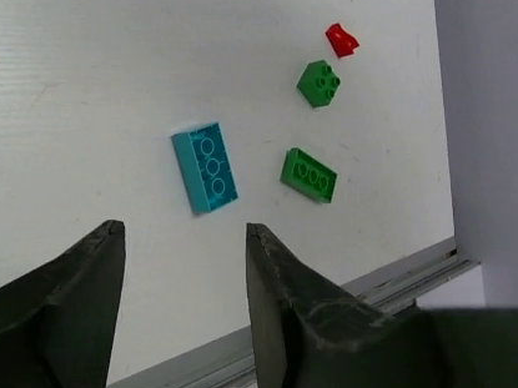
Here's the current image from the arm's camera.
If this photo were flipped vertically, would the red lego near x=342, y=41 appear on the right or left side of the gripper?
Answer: right
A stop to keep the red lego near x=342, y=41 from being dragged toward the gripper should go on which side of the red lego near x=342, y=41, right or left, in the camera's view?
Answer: left
